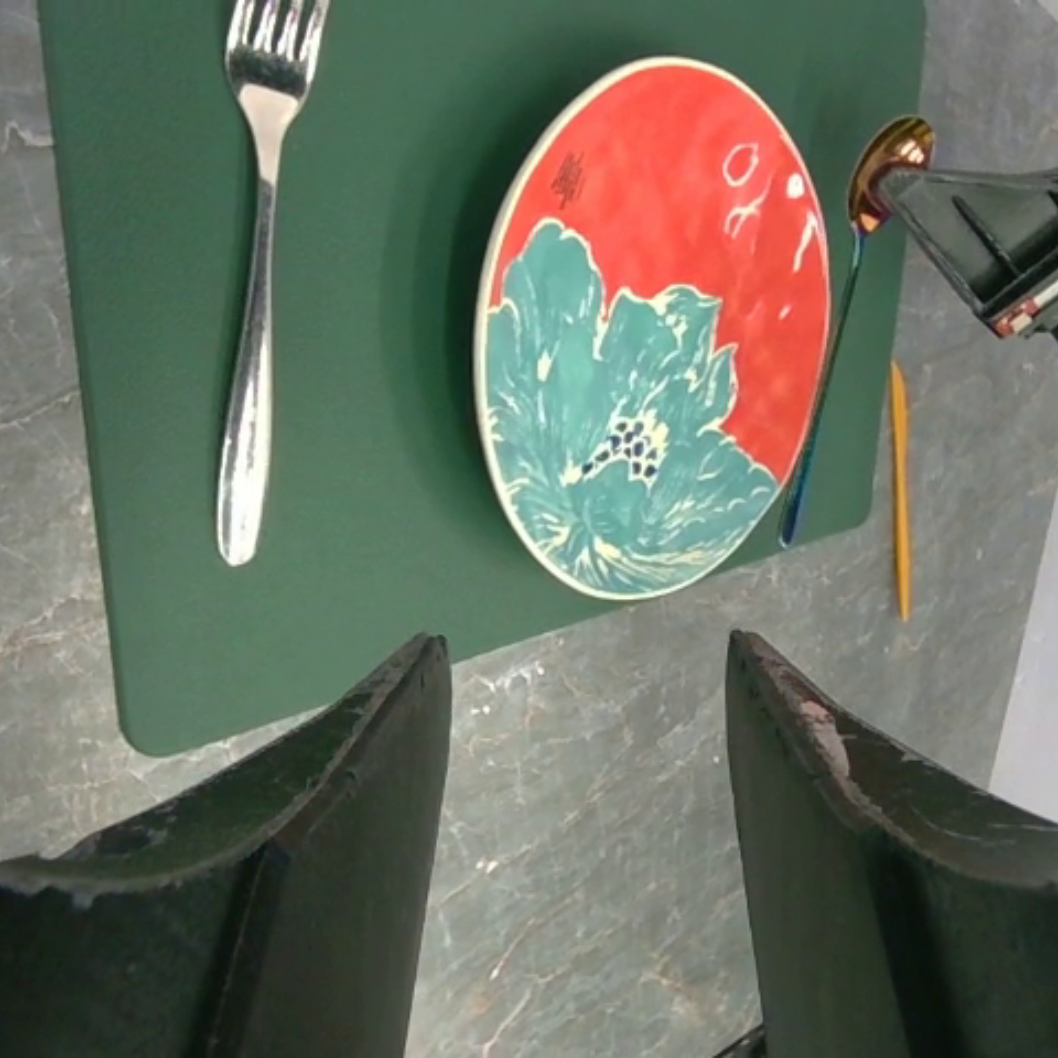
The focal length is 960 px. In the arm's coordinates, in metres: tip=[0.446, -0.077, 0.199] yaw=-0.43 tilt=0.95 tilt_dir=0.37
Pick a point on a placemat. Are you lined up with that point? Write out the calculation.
Placemat: at (391, 552)
Going straight down, the gripper lands at: (143, 479)
Gap right in the image ≈ 0.083 m
Gap up in the image ≈ -0.040 m
Image right, in the arm's axes = (cos(yaw), sin(yaw)) = (cos(-0.43), sin(-0.43)) = (0.909, -0.417)
Image up, in the arm's axes = (-sin(yaw), cos(yaw)) = (0.417, 0.909)
Move = gap right * image right + gap up * image up = 0.083 * (0.909, -0.417) + (-0.040) * (0.417, 0.909) = (0.059, -0.071) m
Target = tip + move = (0.446, -0.077) + (0.059, -0.071) = (0.505, -0.148) m
Distance to move = sqrt(0.059^2 + (-0.071)^2) = 0.092 m
Lined up (within 0.02 m)? 0.092 >= 0.02, so no
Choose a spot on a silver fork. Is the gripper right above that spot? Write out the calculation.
Silver fork: at (261, 54)
Going straight down, the gripper lands at: (143, 479)
Gap right in the image ≈ 0.044 m
Gap up in the image ≈ 0.119 m
Image right, in the arm's axes = (cos(yaw), sin(yaw)) = (cos(-0.43), sin(-0.43)) = (0.909, -0.417)
Image up, in the arm's axes = (-sin(yaw), cos(yaw)) = (0.417, 0.909)
Move = gap right * image right + gap up * image up = 0.044 * (0.909, -0.417) + 0.119 * (0.417, 0.909) = (0.090, 0.090) m
Target = tip + move = (0.446, -0.077) + (0.090, 0.090) = (0.536, 0.013) m
Distance to move = sqrt(0.090^2 + 0.090^2) = 0.127 m
Lined up (within 0.02 m)? 0.127 >= 0.02, so no
